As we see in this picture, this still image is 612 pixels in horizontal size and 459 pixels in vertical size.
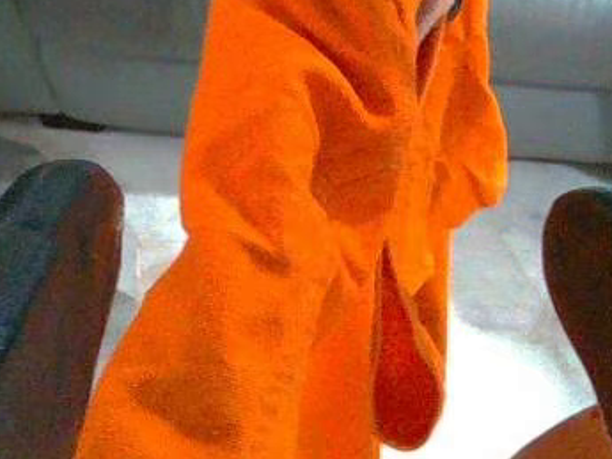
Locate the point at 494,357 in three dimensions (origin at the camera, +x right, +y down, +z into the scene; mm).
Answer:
(262, 176, 1021)

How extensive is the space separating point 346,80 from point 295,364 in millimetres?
75

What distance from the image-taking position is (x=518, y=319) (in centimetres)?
106.4

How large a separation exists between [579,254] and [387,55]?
105mm

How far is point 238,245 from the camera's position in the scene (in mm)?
162

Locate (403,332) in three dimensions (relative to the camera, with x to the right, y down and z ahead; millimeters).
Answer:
(40, 41, 297)

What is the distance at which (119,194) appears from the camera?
0.330 ft

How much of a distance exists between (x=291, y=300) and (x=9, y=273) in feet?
0.324

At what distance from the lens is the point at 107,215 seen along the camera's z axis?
93mm

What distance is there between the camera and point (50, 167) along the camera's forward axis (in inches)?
3.58

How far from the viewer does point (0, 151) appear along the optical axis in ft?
3.874

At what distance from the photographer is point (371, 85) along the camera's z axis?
18.9 cm

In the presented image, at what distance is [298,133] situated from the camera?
0.176 m

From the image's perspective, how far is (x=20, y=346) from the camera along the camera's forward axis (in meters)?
0.064

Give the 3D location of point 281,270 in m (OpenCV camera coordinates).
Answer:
(-0.006, 0.009, 0.163)

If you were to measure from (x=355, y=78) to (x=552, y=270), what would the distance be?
9.8 cm
